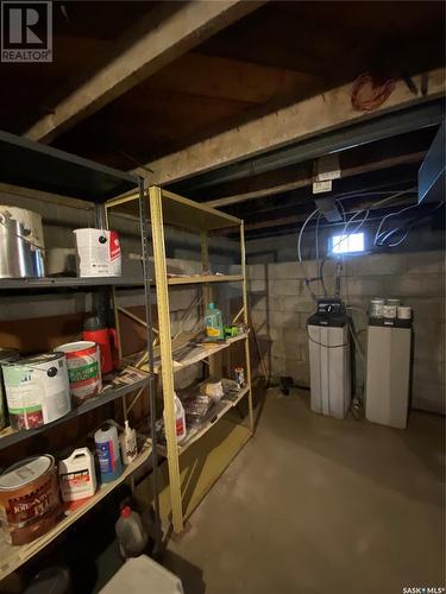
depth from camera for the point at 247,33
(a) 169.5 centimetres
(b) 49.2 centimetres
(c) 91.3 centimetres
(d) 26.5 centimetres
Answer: (c) 91.3 centimetres
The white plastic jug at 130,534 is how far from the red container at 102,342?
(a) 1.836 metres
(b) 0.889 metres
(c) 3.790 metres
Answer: (b) 0.889 metres
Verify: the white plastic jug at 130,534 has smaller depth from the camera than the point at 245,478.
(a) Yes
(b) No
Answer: (a) Yes
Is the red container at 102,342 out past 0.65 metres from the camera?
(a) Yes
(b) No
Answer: (a) Yes
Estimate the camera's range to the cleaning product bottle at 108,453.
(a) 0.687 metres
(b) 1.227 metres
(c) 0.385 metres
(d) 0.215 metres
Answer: (b) 1.227 metres
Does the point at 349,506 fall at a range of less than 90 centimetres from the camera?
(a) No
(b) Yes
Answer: (a) No
